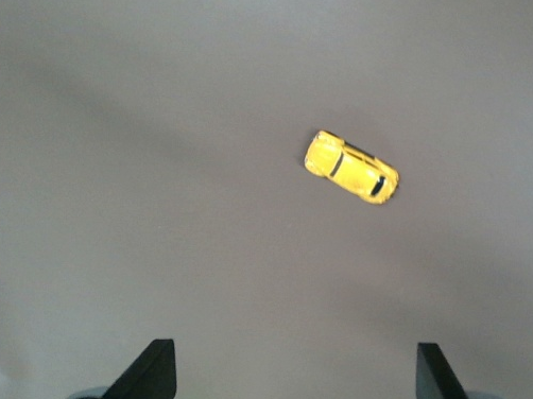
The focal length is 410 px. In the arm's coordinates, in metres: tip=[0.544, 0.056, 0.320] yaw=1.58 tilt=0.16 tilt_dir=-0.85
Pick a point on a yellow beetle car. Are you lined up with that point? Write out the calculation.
Yellow beetle car: at (331, 157)
Spot straight below the gripper: (349, 190)
Offset right in the picture: about -0.018 m
Offset up in the picture: about 0.042 m
Picture right, in the arm's axes = (cos(yaw), sin(yaw)) = (cos(1.58), sin(1.58)) = (-0.009, 1.000)
Picture up, in the arm's axes = (-sin(yaw), cos(yaw)) = (-1.000, -0.009)
Move = offset right * picture right + offset up * picture up = -0.018 * (-0.009, 1.000) + 0.042 * (-1.000, -0.009) = (-0.042, -0.018) m
Goal = tip + move = (0.544, 0.056) + (-0.042, -0.018) = (0.502, 0.038) m
Length of the move = sqrt((-0.042)^2 + (-0.018)^2) = 0.046 m
Lined up (within 0.02 m)? 0.046 >= 0.02, so no
